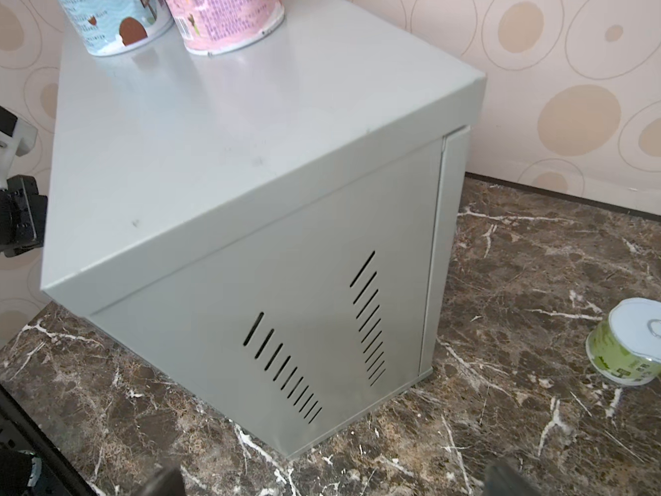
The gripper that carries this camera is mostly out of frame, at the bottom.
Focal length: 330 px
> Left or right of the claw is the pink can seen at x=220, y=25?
left
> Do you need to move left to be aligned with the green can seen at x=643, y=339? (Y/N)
N
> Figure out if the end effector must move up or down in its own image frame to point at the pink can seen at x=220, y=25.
up
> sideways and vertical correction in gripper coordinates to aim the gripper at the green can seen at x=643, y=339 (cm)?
33.9 right; 11.9 down
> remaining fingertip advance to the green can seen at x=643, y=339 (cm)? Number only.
23.5
